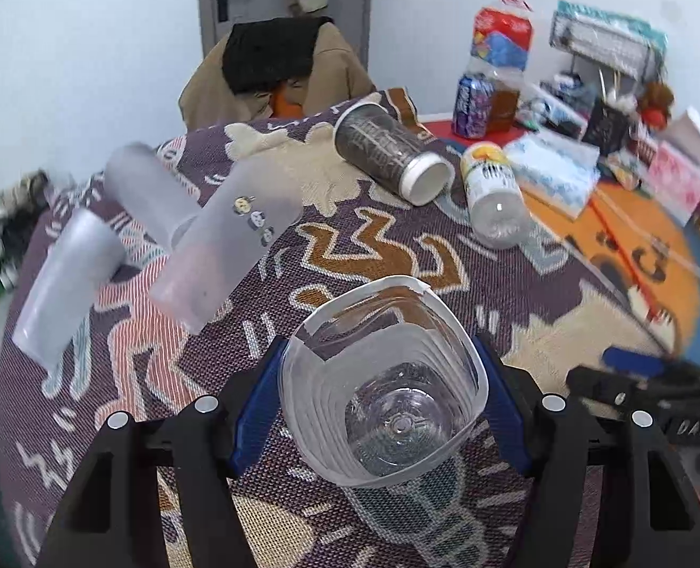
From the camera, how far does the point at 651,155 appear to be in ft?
1.368

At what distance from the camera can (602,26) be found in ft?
1.207

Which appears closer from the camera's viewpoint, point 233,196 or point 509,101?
point 233,196

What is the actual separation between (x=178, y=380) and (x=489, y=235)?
1.034 feet

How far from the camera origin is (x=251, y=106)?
0.841 m

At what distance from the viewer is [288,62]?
0.745 meters

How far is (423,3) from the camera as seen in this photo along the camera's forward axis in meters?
0.985

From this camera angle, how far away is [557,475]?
49mm

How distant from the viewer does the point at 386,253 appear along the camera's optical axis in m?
0.317

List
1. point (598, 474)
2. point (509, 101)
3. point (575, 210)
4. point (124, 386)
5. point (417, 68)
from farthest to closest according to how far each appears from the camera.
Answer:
point (417, 68), point (509, 101), point (575, 210), point (124, 386), point (598, 474)

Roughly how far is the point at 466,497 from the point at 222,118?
1.041 m

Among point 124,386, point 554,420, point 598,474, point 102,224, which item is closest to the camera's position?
point 554,420

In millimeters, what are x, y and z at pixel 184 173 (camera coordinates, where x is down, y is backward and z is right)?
(-153, -409, -243)

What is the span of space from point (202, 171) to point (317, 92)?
50.8 cm

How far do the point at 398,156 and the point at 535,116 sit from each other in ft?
1.537

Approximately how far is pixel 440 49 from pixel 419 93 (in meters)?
0.266

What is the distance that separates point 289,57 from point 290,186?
2.324 feet

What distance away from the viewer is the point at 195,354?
245mm

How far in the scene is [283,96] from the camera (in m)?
0.823

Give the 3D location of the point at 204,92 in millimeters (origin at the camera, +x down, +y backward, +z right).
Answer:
(-556, -787, -452)

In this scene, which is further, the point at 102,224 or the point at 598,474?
the point at 102,224

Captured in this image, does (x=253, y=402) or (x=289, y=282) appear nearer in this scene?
(x=253, y=402)

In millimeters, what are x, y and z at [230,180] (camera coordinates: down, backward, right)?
(-90, -269, -108)
